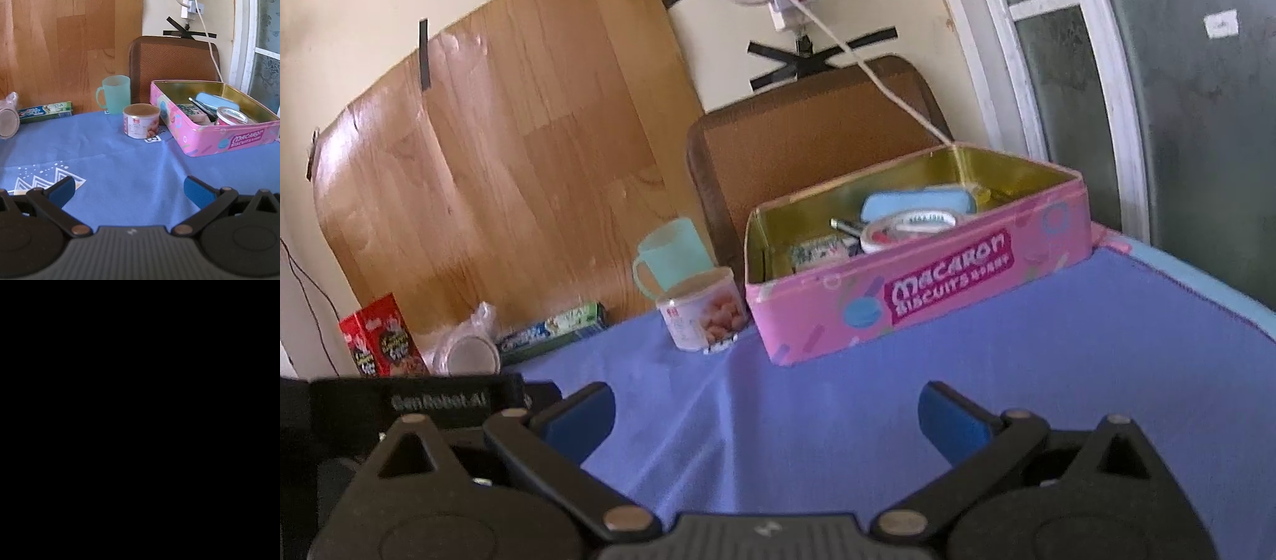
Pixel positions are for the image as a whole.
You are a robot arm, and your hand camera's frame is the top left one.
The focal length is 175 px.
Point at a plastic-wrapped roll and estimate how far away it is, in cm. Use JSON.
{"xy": [5, 116], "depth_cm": 39.0}
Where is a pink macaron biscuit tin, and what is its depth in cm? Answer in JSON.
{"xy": [230, 137], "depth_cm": 32.3}
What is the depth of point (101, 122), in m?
0.476
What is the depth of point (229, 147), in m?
0.340
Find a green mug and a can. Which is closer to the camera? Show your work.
Green mug: pixel (115, 93), depth ~ 48.2 cm
Can: pixel (141, 123), depth ~ 37.8 cm
Compare the depths: 37.8 < 48.2
Closer: can
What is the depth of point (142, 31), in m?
0.496
